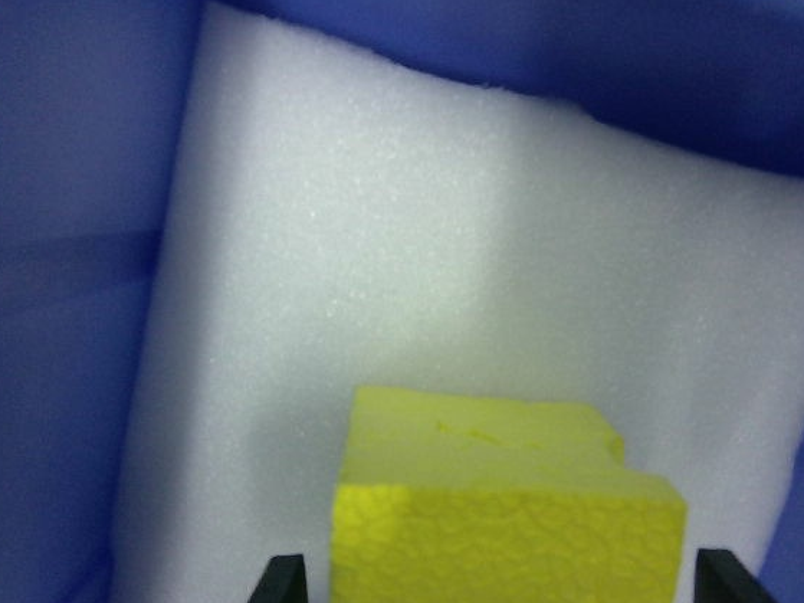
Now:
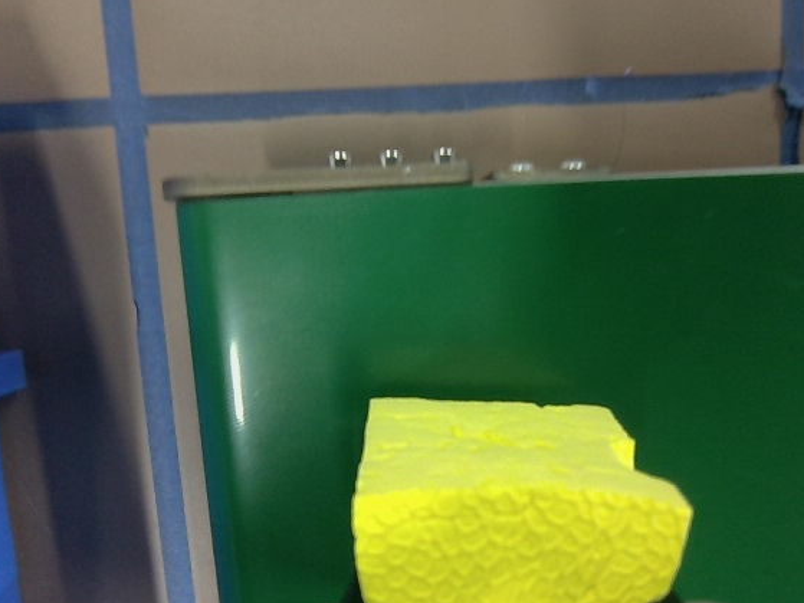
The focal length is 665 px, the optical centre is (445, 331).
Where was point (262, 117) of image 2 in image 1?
out of view
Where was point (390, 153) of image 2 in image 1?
out of view
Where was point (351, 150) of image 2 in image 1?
out of view
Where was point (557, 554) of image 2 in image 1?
moved
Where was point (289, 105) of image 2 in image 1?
out of view
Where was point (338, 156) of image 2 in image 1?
out of view
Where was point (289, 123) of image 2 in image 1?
out of view
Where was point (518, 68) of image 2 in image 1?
out of view
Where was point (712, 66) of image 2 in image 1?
out of view
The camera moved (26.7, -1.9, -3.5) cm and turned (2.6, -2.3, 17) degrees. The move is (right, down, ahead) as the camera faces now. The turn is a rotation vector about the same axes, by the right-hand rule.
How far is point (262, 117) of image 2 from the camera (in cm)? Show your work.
Same point in image 1: out of view, so can't triangulate
Depth ≈ 23.4 cm
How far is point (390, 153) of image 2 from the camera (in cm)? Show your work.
Same point in image 1: out of view, so can't triangulate
Depth ≈ 23.7 cm
